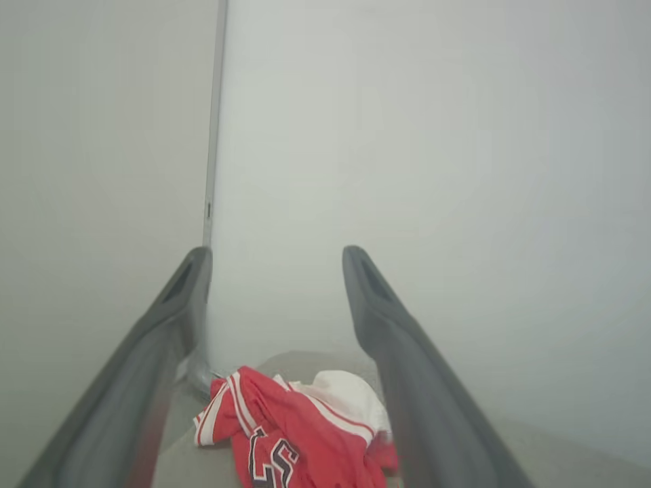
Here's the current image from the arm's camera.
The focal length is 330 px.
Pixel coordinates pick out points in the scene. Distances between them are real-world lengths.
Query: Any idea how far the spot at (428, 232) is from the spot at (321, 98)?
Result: ~318 mm
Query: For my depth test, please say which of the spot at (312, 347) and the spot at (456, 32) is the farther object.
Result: Probably the spot at (312, 347).
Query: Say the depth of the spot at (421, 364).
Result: Looks like 67 mm.
